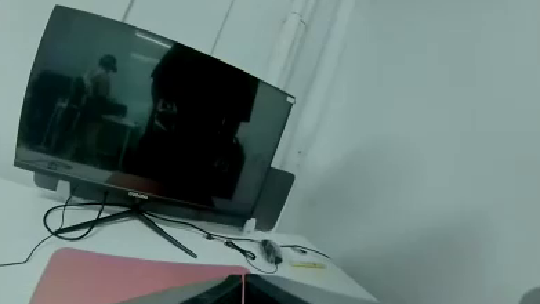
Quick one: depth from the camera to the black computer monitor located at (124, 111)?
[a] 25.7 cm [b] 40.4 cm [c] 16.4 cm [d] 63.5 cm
b
